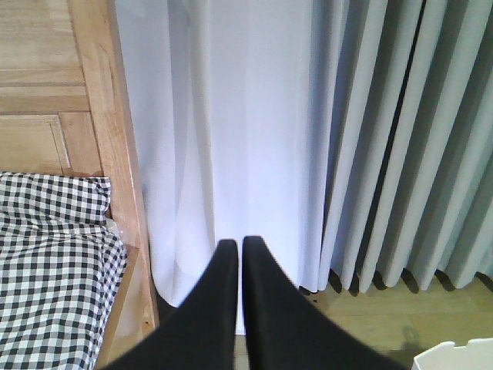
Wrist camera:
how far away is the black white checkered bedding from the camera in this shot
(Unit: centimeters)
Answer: 66.3 centimetres.
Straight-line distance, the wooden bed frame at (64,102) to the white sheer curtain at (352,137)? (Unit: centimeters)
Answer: 70.2 centimetres.
